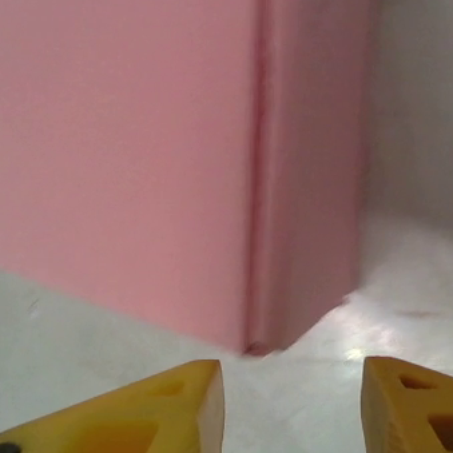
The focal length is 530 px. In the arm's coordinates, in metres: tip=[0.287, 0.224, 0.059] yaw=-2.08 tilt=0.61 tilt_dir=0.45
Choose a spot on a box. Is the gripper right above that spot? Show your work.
Box: at (103, 95)
Spot straight below the gripper: (382, 306)
Gap right in the image ≈ -0.050 m
Gap up in the image ≈ 0.053 m
Image right, in the arm's axes = (cos(yaw), sin(yaw)) = (cos(-2.08), sin(-2.08)) = (-0.487, -0.873)
Image up, in the arm's axes = (-sin(yaw), cos(yaw)) = (0.873, -0.487)
Move = gap right × image right + gap up × image up = -0.050 × (-0.487, -0.873) + 0.053 × (0.873, -0.487) = (0.071, 0.018) m
Goal = tip + move = (0.287, 0.224) + (0.071, 0.018) = (0.358, 0.242) m
Distance to move = √(0.071² + 0.018²) = 0.073 m
Lined up (within 0.02 m)? 0.073 ≥ 0.02, so no
